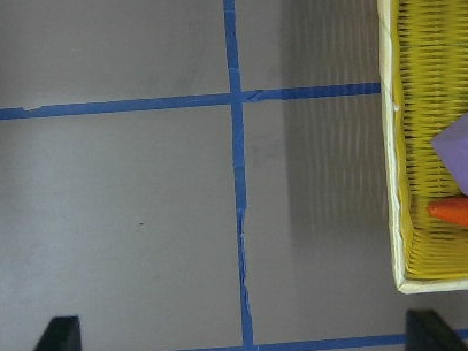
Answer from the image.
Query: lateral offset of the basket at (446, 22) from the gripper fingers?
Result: 20.1 cm to the right
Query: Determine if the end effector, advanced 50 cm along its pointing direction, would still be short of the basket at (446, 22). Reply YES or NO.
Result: NO
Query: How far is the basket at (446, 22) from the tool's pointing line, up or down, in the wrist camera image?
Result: 12.2 cm up
